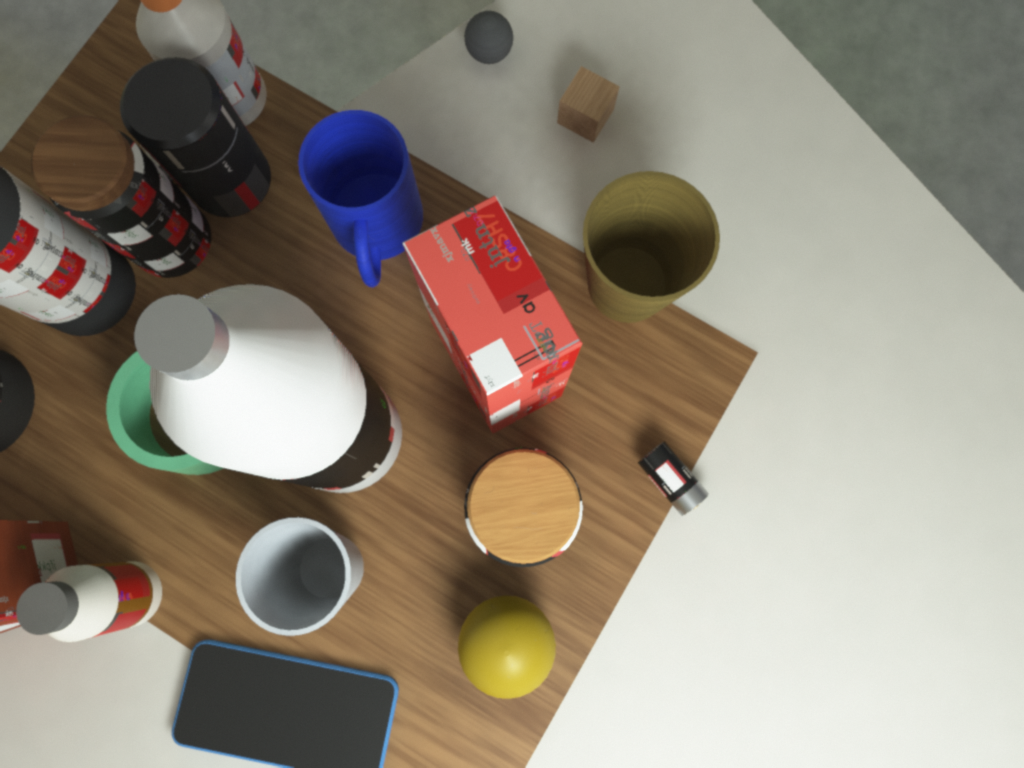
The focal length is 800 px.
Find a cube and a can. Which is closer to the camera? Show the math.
Cube: pixel (587, 104), depth ≈ 61.8 cm
Can: pixel (195, 135), depth ≈ 51.7 cm
Depths: 51.7 < 61.8
Answer: can
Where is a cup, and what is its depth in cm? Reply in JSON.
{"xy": [297, 575], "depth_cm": 57.4}
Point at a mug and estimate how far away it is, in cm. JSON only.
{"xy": [359, 177], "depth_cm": 63.7}
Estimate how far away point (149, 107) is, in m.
0.519
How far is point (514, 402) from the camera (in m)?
0.511
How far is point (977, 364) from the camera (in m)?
0.617
